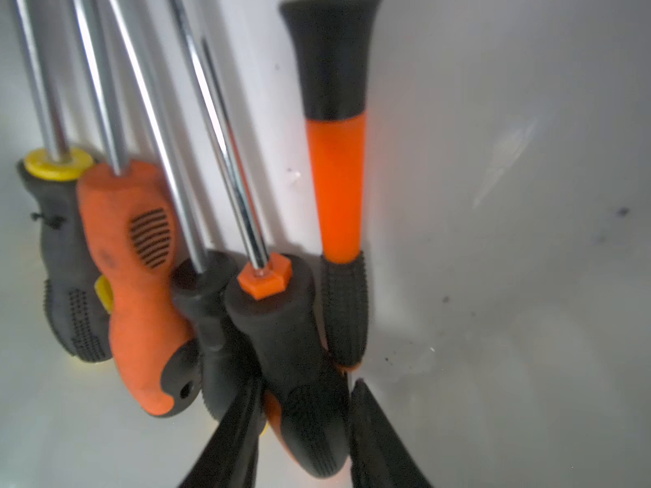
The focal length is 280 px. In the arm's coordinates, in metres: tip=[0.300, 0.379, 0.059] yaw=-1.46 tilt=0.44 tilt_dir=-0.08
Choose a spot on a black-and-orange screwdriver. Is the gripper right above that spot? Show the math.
Black-and-orange screwdriver: pixel (292, 336)
Where the gripper would land: (305, 396)
Error right in the image ≈ -0.005 m
Error up in the image ≈ 0.026 m
Image right, in the arm's axes = (cos(yaw), sin(yaw)) = (cos(-1.46), sin(-1.46)) = (0.111, -0.994)
Image up, in the arm's axes = (-sin(yaw), cos(yaw)) = (0.994, 0.111)
Move = error right × image right + error up × image up = -0.005 × (0.111, -0.994) + 0.026 × (0.994, 0.111) = (0.025, 0.008) m
Goal = tip + move = (0.300, 0.379) + (0.025, 0.008) = (0.325, 0.387) m
Distance to move = √(0.025² + 0.008²) = 0.026 m
Lined up (within 0.02 m)? 0.026 ≥ 0.02, so no
